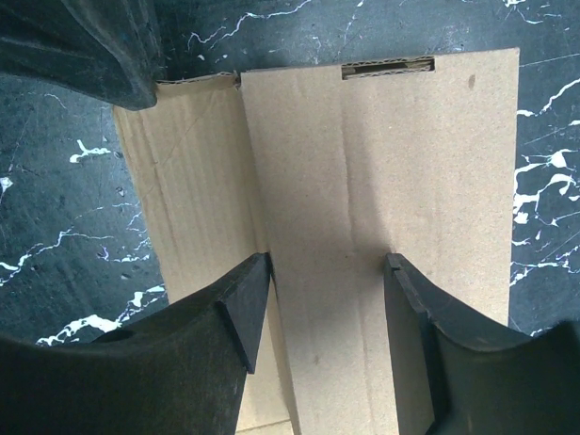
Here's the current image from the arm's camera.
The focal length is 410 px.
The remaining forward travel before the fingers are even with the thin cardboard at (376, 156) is 1.9 centimeters.
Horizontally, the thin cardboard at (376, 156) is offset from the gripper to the right.
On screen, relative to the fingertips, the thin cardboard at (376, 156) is higher.
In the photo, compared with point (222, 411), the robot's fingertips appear higher.
